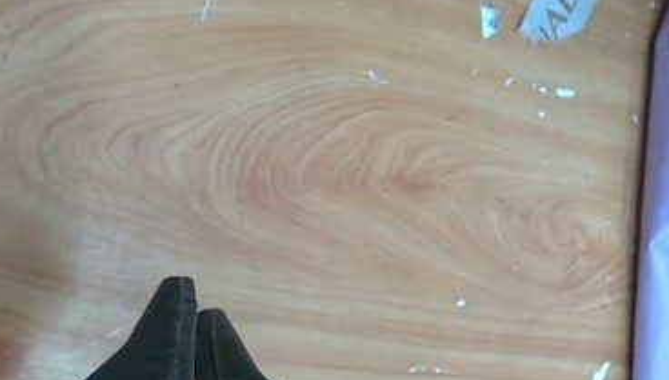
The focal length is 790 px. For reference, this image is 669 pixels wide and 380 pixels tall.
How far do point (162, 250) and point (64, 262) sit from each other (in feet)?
0.081

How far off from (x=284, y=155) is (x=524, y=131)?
9.0 cm

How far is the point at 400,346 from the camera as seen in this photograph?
0.233 meters

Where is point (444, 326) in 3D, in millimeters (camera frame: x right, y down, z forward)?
(32, 41, 244)

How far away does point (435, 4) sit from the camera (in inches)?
9.26

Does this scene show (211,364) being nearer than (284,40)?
Yes

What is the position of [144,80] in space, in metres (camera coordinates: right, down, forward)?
(-0.045, -0.026, 0.181)

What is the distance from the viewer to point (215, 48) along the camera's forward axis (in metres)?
0.192

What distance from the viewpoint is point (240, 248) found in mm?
199

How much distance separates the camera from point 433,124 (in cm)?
23.7

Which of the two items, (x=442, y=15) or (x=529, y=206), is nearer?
(x=442, y=15)

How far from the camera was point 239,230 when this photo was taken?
7.81 inches

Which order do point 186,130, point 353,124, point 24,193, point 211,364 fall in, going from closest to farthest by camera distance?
point 211,364, point 24,193, point 186,130, point 353,124

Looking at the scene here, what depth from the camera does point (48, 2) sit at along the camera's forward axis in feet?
0.546

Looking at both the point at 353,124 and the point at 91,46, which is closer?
the point at 91,46

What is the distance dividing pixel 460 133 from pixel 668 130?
0.084 metres

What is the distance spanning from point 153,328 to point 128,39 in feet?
0.264

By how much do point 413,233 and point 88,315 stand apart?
100mm

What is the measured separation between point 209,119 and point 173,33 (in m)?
0.022

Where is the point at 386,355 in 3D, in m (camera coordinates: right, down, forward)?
(0.014, 0.048, 0.230)

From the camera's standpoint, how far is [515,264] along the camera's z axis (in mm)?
261

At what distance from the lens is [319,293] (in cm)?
21.4

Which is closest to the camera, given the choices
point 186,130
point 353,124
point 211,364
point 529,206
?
point 211,364
